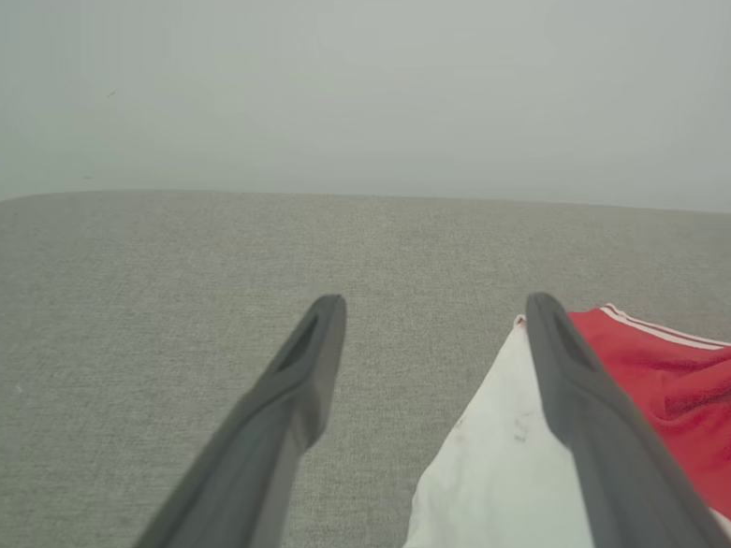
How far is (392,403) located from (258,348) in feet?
0.290

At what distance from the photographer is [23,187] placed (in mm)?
670

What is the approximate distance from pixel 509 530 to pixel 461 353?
0.103 m

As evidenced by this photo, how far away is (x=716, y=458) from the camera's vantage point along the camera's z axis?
0.615 feet

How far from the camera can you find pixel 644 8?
48.4 centimetres

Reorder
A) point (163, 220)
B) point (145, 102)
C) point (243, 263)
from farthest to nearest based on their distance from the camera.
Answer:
point (145, 102) > point (163, 220) > point (243, 263)

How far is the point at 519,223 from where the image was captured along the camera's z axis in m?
0.414

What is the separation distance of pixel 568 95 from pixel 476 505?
52.5 cm

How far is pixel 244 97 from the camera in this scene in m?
0.581

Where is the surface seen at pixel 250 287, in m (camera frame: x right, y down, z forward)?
(-0.077, 0.009, 0.331)

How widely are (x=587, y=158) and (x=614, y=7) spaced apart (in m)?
0.186

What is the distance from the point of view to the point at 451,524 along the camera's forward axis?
7.71 inches

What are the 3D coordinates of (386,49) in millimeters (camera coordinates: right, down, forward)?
(24, -263, 536)

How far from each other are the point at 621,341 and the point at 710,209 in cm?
54.2

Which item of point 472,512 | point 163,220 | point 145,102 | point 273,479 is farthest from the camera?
point 145,102

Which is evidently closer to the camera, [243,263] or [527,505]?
[527,505]

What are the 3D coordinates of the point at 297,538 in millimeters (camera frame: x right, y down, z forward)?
(-29, 111, 198)

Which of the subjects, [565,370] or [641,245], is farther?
[641,245]

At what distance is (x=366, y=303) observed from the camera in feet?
1.026

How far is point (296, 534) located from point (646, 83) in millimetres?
622

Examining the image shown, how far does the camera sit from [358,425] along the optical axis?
0.237m

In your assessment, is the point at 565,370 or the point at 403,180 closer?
the point at 565,370

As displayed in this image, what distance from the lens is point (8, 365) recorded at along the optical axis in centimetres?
28.4
